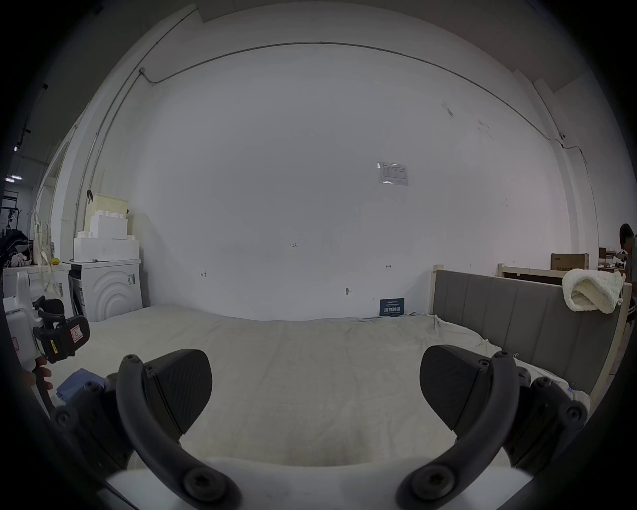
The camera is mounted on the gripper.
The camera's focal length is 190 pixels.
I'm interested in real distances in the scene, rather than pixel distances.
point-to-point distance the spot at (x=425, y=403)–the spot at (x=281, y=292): 38.5 inches
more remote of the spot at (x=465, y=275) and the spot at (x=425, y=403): the spot at (x=465, y=275)
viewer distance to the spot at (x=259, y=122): 45.3 inches
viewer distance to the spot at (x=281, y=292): 45.8 inches
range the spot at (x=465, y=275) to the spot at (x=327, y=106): 58.2 inches
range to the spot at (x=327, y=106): 45.5 inches
